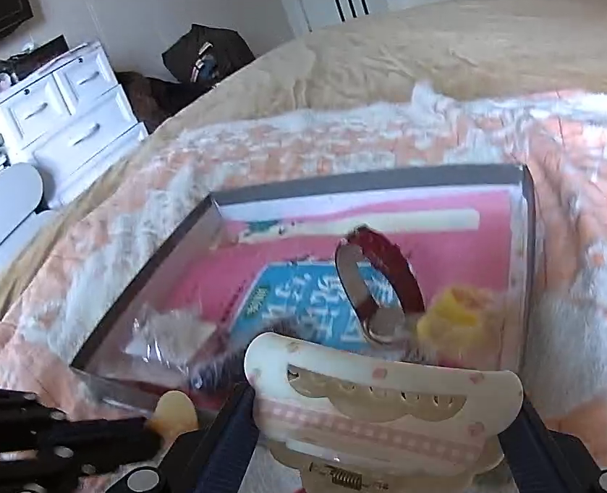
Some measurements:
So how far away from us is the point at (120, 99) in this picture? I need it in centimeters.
167.8 cm, roughly.
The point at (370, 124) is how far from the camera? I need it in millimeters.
The camera is 551 mm from the point at (370, 124).
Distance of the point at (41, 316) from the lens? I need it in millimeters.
Maybe 470 mm.
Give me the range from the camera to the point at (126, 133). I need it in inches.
The camera is 66.9 in from the point at (126, 133).
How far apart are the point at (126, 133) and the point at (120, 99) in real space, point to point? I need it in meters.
About 0.150 m.
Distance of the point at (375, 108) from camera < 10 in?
no
